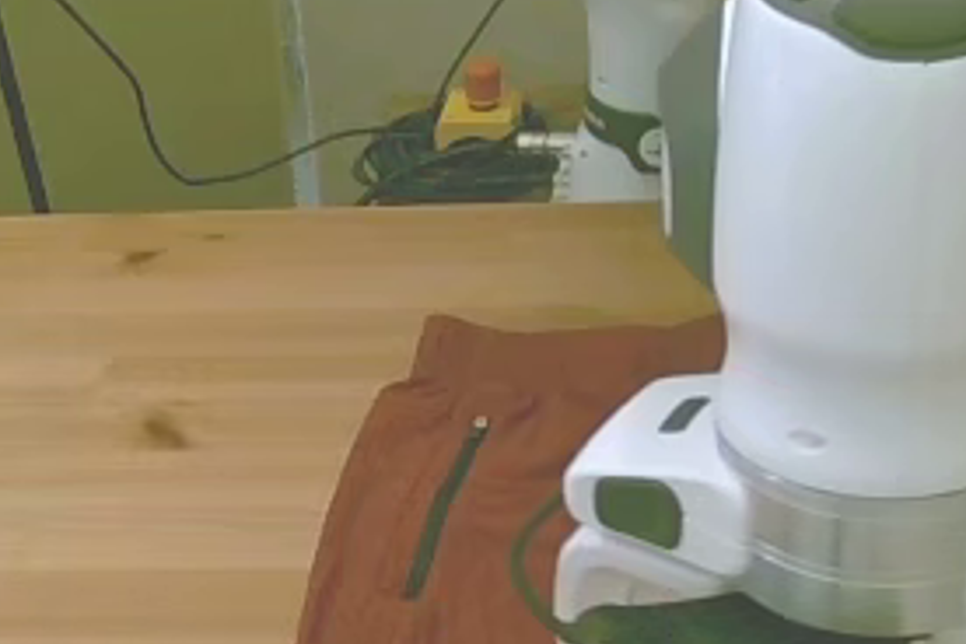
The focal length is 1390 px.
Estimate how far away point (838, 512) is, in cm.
36.4
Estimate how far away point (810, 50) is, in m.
0.326
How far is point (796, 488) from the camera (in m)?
0.367
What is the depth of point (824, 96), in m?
0.323
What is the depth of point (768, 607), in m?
0.412
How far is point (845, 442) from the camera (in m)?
0.356
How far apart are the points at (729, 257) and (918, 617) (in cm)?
11.1
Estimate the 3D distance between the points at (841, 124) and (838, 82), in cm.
1.0
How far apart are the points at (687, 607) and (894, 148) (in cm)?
18.5
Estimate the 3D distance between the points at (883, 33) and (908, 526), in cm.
12.9
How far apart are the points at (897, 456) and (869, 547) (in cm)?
2.8
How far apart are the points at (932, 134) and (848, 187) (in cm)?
2.2
